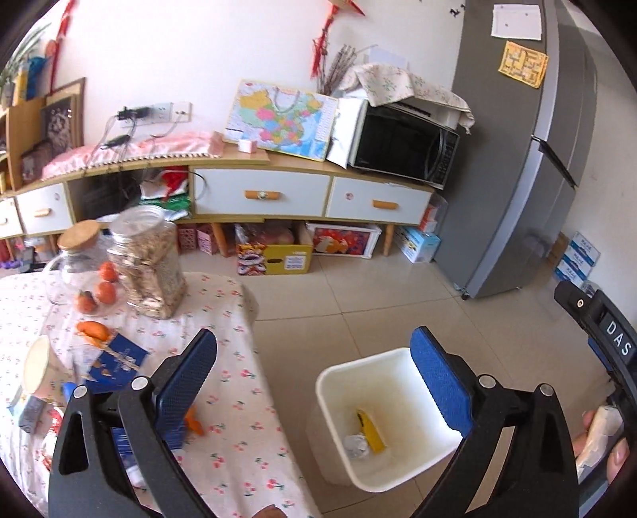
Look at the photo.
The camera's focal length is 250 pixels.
Relative to the cherry-print cloth near column 239, row 418, how far back does the white bin near column 339, row 383 sit (cm)? Number only.
15.0
what's the real distance the crumpled white paper near column 355, row 446 to the microwave near column 402, row 148
(Unit: cm) Number only.
92.3
Which one is closer up, the seed jar near column 147, row 267 or the blue packet near column 120, row 363?
blue packet
Q: distance between the blue packet near column 120, row 363 and the cherry-print cloth near column 239, row 418 (cm)? Number only.
16.1
between the surface at column 196, row 352 and the yellow wrapper near column 371, row 433 which is further from camera
yellow wrapper near column 371, row 433
